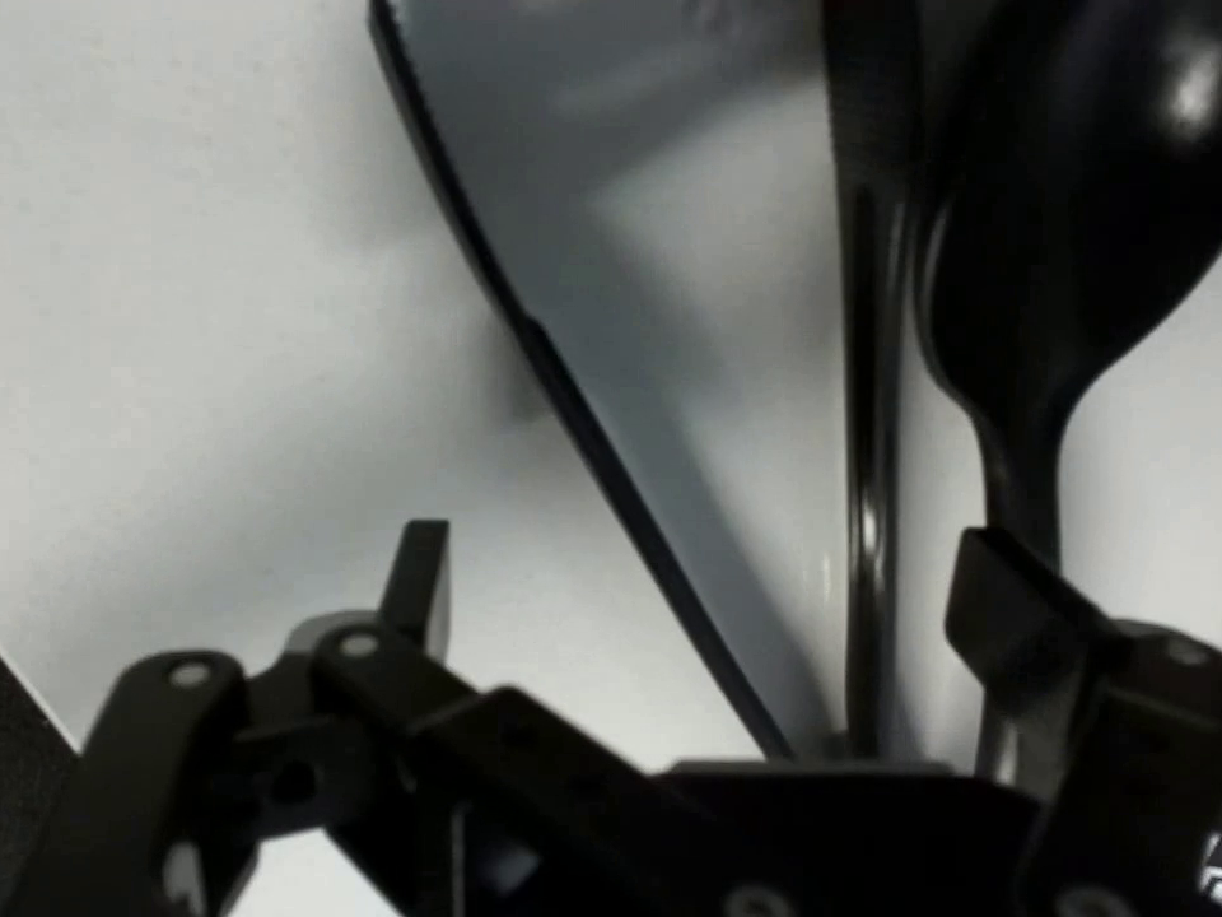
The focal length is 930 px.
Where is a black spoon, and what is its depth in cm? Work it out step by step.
Location: (1125, 110)
Edges: (938, 147), (1195, 285)
Span in pixels = sqrt((1195 - 938)**2 + (285 - 147)**2) = 292 px
Physical span ~ 4.7 cm
Depth = focal length * physical span / span in pixels = 930 * 4.7 / 292 = 15.0 cm
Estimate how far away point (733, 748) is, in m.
0.222
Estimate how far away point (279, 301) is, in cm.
16.3
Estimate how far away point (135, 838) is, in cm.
8.4
